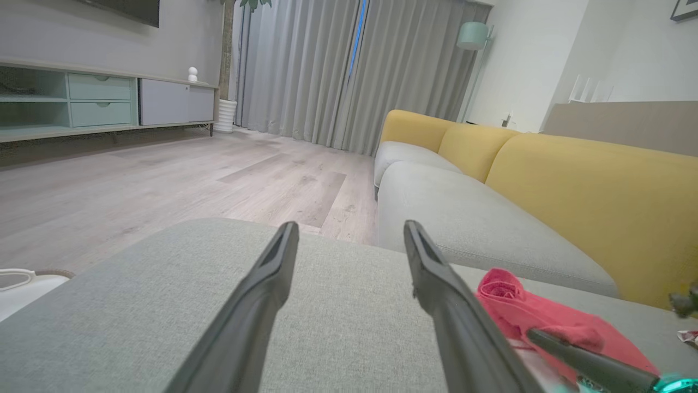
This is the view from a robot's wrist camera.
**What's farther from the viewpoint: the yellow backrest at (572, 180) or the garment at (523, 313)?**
The yellow backrest.

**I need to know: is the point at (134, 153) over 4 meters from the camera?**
No.

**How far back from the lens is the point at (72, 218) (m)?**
0.95 meters.

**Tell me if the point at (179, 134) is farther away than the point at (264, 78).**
No.

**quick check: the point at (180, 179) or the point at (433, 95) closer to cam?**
The point at (180, 179).

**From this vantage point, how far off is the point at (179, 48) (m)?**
2.43 meters.

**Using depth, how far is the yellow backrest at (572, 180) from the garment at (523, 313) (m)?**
0.98 meters.

